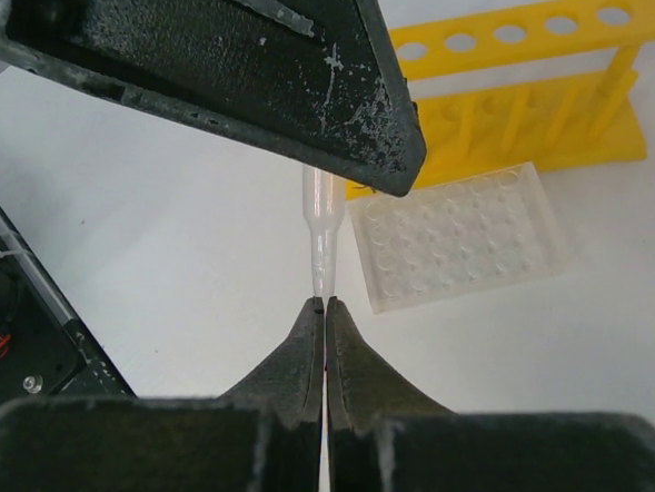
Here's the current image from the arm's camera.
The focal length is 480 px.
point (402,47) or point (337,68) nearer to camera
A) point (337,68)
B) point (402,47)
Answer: A) point (337,68)
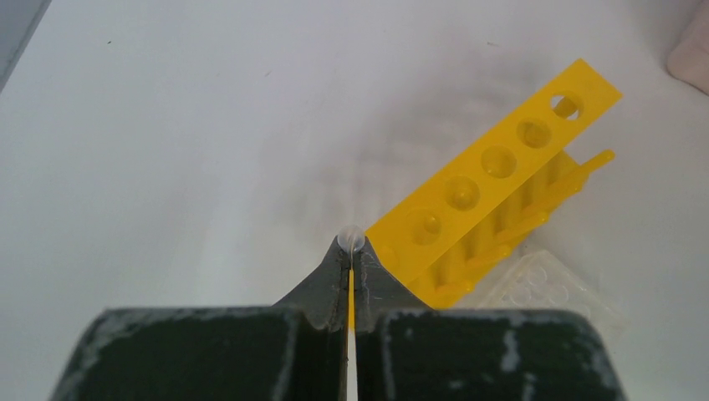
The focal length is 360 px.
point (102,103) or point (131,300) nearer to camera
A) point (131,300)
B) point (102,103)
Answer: A) point (131,300)
